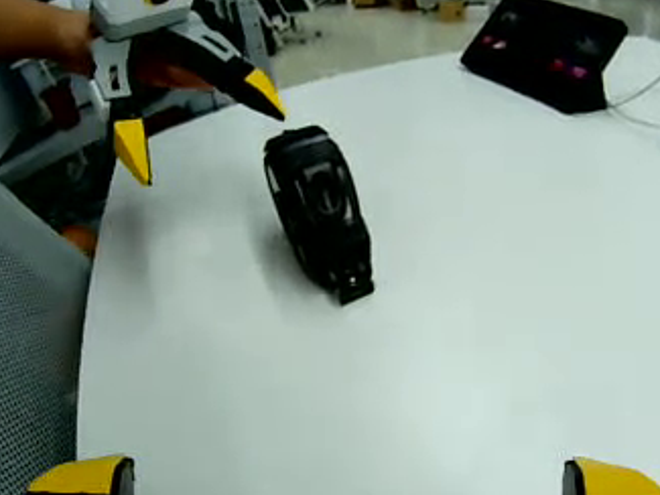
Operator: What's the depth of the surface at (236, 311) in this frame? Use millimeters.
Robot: 265
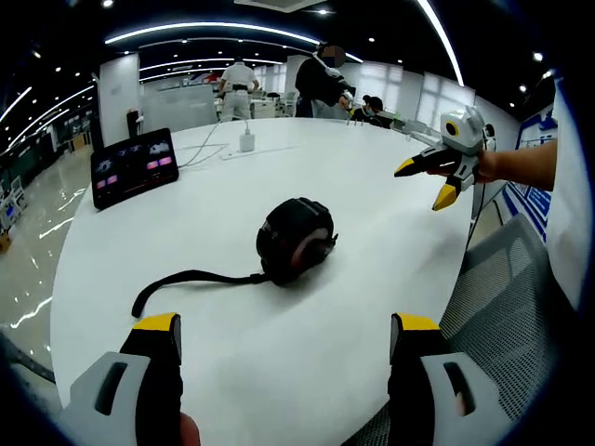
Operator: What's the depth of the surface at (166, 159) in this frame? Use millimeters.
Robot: 374
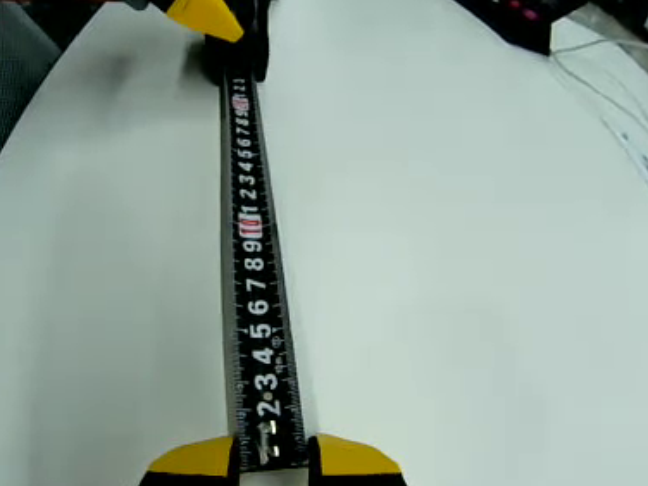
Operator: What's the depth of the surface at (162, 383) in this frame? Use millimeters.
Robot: 127
